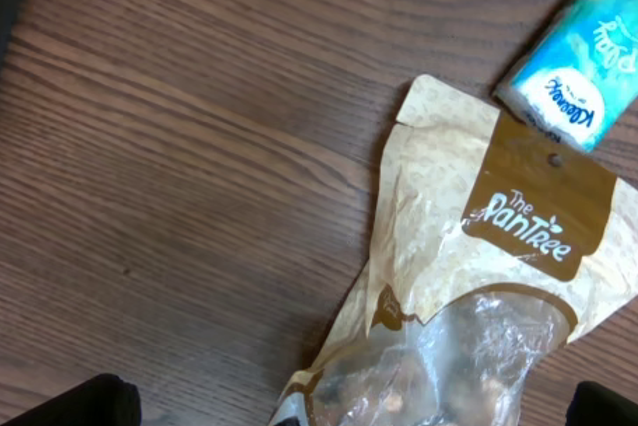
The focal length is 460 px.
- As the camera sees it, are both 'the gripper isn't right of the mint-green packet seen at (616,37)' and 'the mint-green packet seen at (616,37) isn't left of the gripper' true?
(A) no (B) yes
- B
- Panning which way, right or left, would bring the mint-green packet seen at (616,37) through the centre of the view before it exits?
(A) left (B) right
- B
